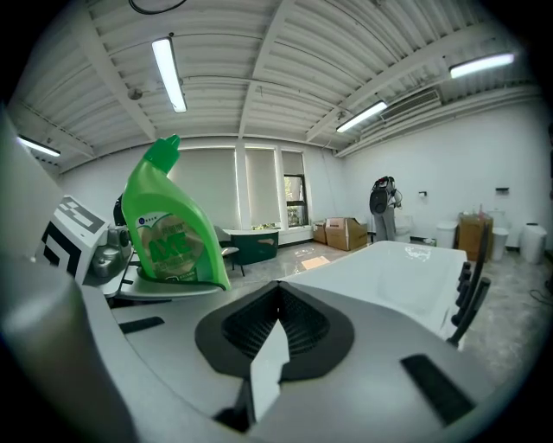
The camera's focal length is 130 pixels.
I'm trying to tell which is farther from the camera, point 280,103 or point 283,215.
point 283,215
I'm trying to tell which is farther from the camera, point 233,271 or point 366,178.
point 366,178
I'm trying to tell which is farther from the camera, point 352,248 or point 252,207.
point 252,207
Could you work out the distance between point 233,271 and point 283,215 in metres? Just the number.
1.71
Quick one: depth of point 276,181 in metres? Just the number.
3.10
